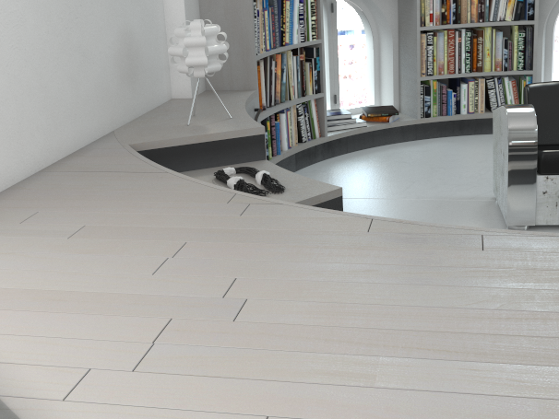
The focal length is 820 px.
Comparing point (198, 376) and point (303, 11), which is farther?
point (303, 11)

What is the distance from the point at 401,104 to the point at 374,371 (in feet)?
17.2

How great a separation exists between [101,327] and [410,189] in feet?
11.7

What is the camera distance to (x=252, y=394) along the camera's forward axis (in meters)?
1.66

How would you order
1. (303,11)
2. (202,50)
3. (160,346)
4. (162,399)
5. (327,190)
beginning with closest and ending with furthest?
(162,399) → (160,346) → (327,190) → (202,50) → (303,11)

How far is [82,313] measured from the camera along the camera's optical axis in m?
2.08

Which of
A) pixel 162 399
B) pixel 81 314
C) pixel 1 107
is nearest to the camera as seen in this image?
pixel 162 399

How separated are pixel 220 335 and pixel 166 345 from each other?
0.41 ft

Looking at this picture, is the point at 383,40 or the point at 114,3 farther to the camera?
the point at 383,40

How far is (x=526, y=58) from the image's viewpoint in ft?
21.2

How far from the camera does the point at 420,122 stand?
654 centimetres

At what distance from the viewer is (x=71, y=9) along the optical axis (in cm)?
371

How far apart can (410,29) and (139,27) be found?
2.66m

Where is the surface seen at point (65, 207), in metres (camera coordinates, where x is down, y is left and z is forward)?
(-0.01, 0.77, 2.95)

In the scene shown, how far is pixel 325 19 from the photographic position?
50.4 feet

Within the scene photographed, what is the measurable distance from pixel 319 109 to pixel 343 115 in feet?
1.18

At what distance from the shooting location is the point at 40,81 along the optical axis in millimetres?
3462

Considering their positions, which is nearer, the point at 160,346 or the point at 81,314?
the point at 160,346

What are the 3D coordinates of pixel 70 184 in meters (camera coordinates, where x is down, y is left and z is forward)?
(-0.10, 0.83, 3.24)

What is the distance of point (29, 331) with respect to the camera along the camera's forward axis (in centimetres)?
199

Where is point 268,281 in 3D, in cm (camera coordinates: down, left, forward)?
(19, 3, 221)

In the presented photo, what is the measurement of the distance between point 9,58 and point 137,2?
1.38 metres

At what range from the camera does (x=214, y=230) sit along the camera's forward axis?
2624 mm
